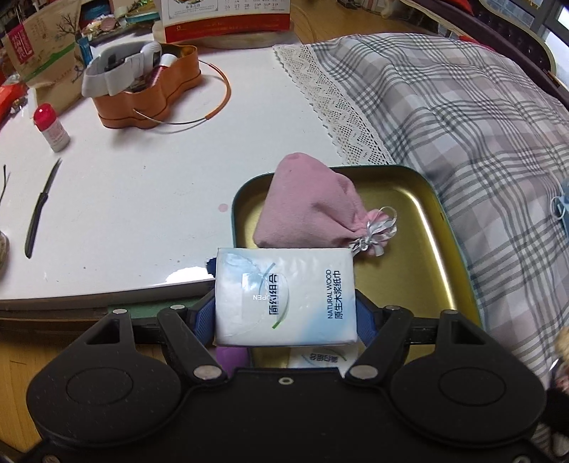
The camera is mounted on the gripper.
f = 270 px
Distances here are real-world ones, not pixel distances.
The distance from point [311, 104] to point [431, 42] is 27.0 centimeters.
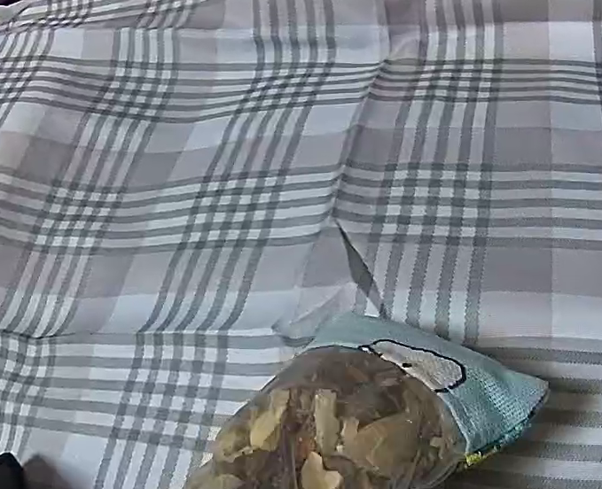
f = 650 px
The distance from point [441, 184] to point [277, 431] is 16.1 centimeters.
